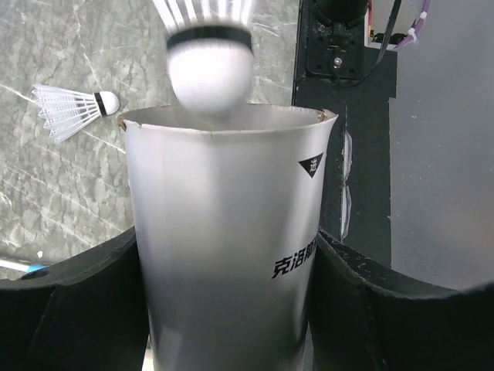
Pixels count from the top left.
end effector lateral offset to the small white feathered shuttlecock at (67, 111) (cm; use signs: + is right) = -20
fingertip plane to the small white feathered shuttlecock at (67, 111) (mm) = 195
